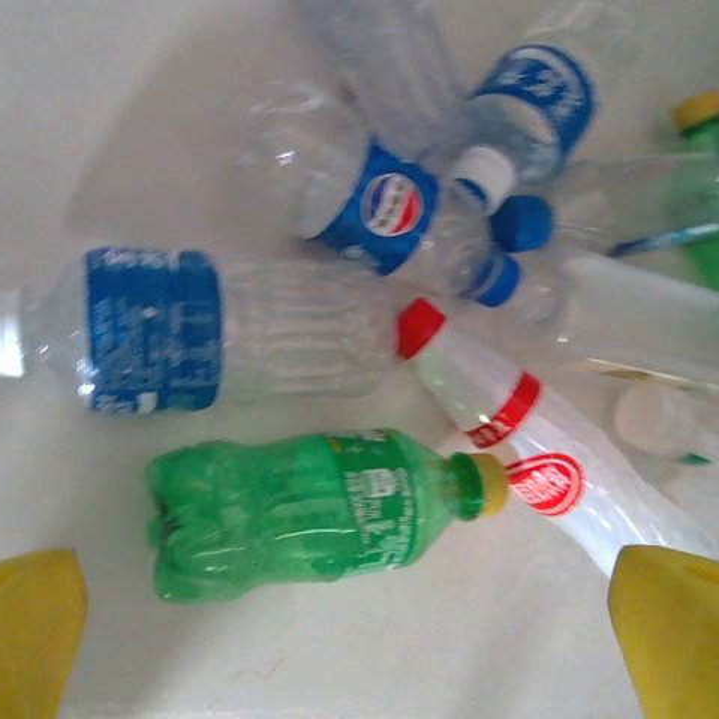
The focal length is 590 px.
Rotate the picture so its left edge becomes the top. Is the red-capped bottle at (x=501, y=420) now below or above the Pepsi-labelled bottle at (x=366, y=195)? Below
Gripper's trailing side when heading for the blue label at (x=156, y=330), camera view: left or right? Right
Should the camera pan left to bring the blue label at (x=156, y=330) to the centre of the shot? Yes
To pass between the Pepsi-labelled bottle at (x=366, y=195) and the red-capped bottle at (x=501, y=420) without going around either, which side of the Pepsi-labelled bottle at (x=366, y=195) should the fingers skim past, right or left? Right
